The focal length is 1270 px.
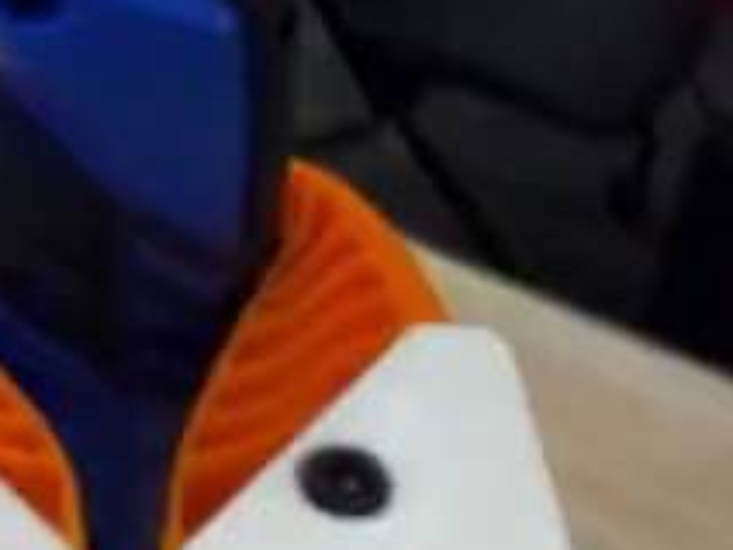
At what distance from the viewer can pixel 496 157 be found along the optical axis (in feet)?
7.165

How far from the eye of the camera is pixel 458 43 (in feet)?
5.195

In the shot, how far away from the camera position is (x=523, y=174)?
2.161 metres

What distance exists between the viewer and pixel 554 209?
2.104m

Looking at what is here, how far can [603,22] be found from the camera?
1655 millimetres

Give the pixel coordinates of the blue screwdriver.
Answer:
[108, 67]
